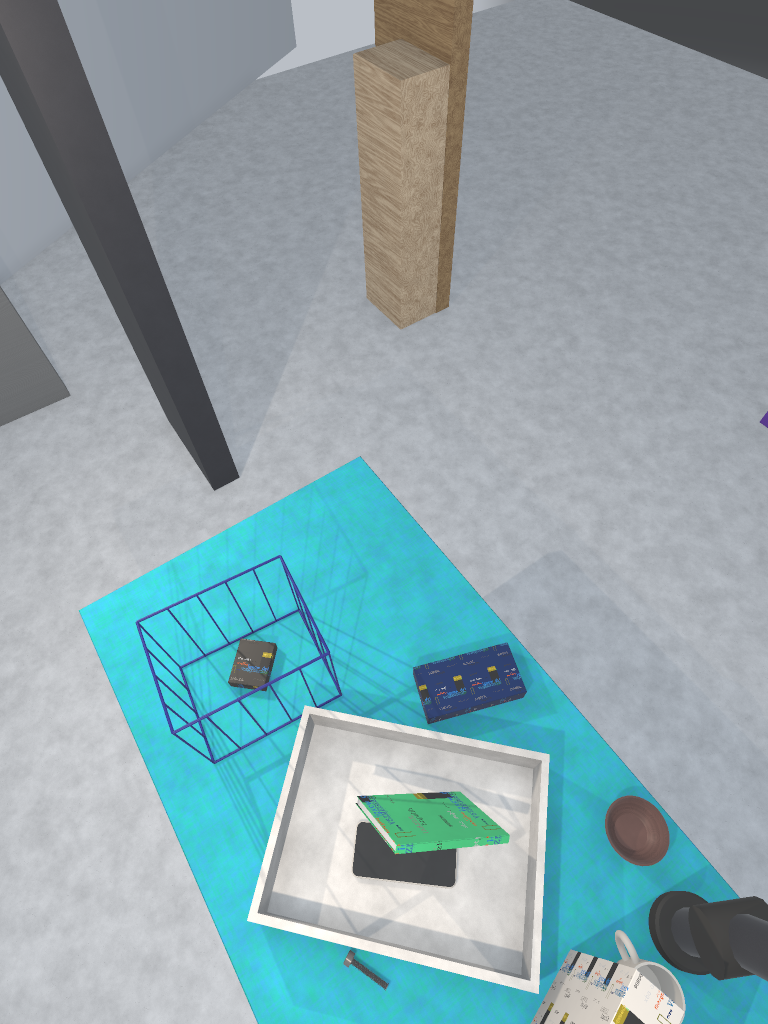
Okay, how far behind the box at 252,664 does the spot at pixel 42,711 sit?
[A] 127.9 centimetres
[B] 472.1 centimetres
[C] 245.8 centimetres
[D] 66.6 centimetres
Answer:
[D] 66.6 centimetres
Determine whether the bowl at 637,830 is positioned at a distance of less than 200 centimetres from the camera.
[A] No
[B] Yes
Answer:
[B] Yes
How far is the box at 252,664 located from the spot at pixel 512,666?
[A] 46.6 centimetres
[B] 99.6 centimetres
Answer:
[A] 46.6 centimetres
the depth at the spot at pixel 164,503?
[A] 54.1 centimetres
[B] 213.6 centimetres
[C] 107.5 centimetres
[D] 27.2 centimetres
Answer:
[B] 213.6 centimetres
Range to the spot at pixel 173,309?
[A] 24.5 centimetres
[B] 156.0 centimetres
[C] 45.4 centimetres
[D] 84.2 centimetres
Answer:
[B] 156.0 centimetres
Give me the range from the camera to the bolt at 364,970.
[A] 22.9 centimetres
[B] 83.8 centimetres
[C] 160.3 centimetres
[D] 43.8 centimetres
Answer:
[B] 83.8 centimetres
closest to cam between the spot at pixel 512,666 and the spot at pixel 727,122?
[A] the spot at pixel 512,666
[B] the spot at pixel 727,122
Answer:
[A] the spot at pixel 512,666
